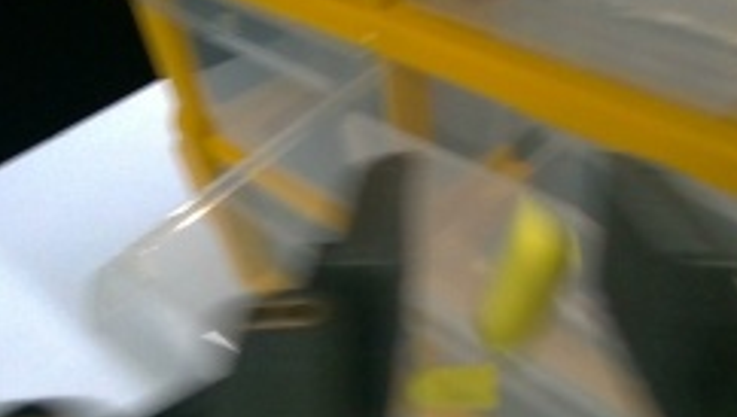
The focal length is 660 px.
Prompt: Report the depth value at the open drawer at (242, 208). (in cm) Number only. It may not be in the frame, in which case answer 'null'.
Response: 16.3

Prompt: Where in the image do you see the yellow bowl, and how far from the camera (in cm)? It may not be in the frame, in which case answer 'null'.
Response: null

